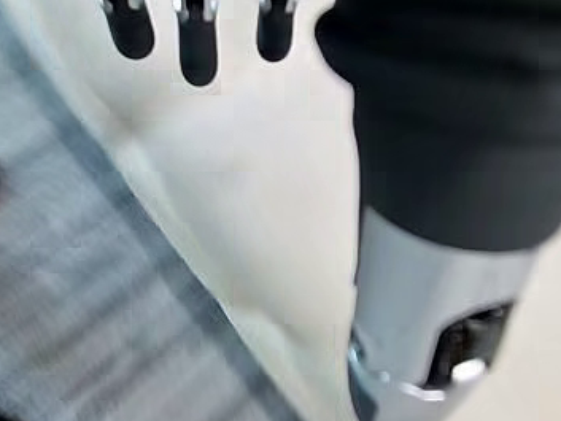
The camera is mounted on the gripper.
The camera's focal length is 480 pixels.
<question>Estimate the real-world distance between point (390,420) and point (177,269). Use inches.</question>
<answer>22.8 in.</answer>
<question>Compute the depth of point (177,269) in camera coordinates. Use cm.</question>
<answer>65.2 cm.</answer>
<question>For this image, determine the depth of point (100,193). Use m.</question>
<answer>0.616 m.</answer>
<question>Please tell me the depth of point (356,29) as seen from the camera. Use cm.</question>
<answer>5.9 cm.</answer>
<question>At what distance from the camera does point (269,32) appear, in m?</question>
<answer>0.163 m.</answer>
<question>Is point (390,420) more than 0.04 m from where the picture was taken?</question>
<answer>Yep.</answer>
